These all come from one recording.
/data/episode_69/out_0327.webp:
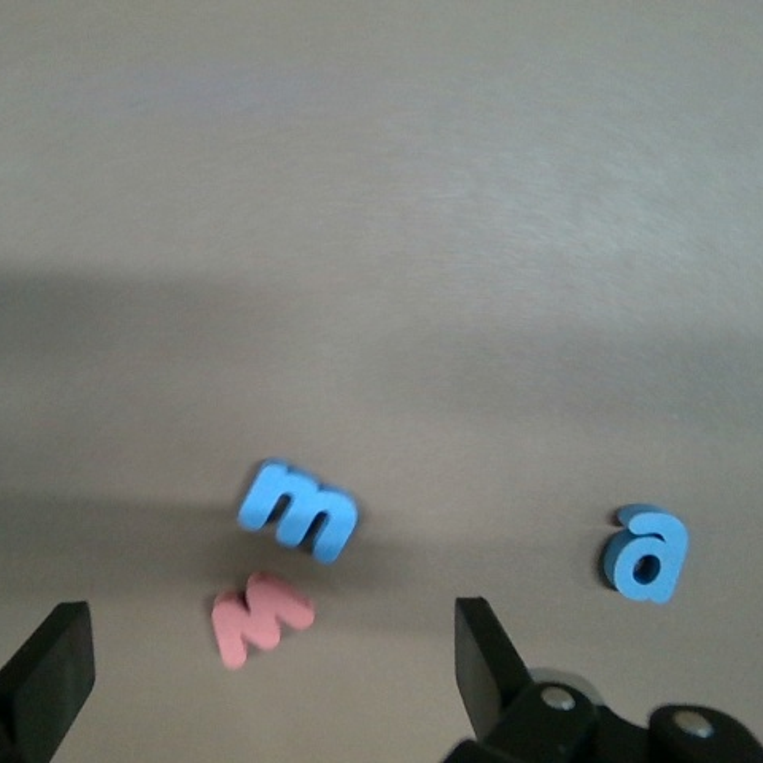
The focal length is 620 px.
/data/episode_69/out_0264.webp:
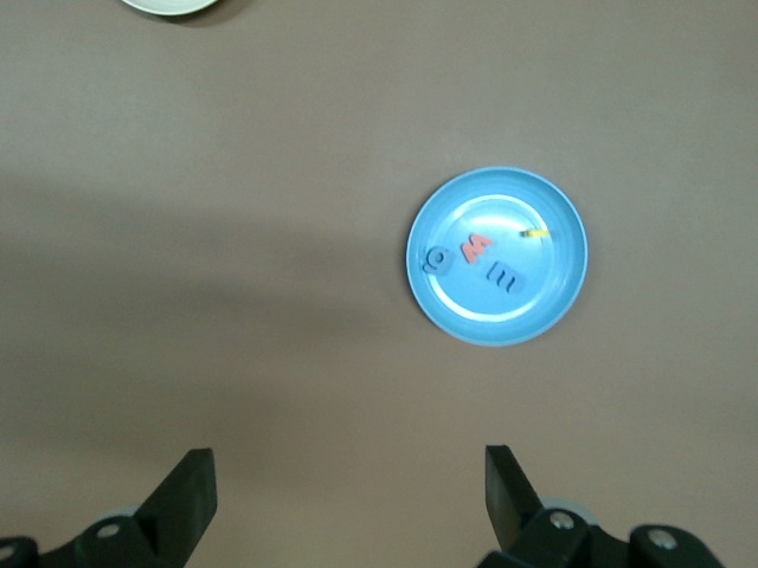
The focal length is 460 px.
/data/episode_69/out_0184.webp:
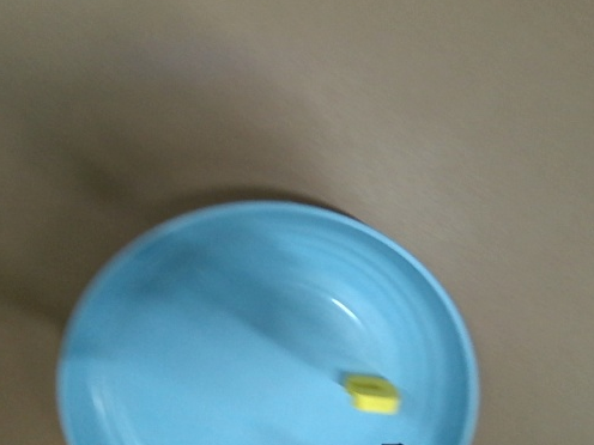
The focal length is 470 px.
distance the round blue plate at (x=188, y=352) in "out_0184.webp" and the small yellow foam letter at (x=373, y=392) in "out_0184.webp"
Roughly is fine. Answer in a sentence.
My estimate is 9 cm.
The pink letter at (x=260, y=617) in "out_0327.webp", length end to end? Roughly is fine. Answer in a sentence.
It's 3 cm long.
